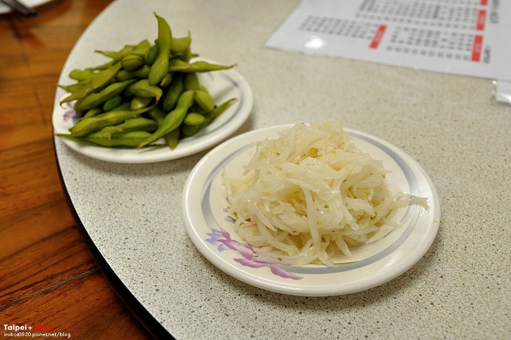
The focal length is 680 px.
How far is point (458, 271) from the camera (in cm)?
42.8
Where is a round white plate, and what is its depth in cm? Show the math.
Pixel: (308, 276)
Opposite edges: (184, 215), (435, 232)
Size in the image = sqrt((435 - 184)**2 + (232 - 215)**2) = 252 px
Physical size ~ 15.6 cm
Depth = focal length * physical size / size in the image = 680 * 15.6 / 252 = 42.1 cm
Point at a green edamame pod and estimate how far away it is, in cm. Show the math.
Pixel: (112, 141)
Opposite edges: (55, 134), (145, 138)
Size in the image = sqrt((145 - 55)**2 + (138 - 134)**2) = 90 px
Physical size ~ 7.0 cm
Depth = focal length * physical size / size in the image = 680 * 7.0 / 90 = 52.9 cm
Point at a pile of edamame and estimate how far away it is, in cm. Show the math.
Pixel: (144, 95)
Opposite edges: (55, 134), (233, 66)
Size in the image = sqrt((233 - 55)**2 + (134 - 66)**2) = 191 px
Physical size ~ 15.3 cm
Depth = focal length * physical size / size in the image = 680 * 15.3 / 191 = 54.5 cm
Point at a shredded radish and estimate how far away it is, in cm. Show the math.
Pixel: (310, 196)
Opposite edges: (230, 210), (407, 194)
Size in the image = sqrt((407 - 230)**2 + (210 - 194)**2) = 178 px
Physical size ~ 11.3 cm
Depth = focal length * physical size / size in the image = 680 * 11.3 / 178 = 43.2 cm
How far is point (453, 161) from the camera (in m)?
0.527
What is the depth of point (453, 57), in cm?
68.4
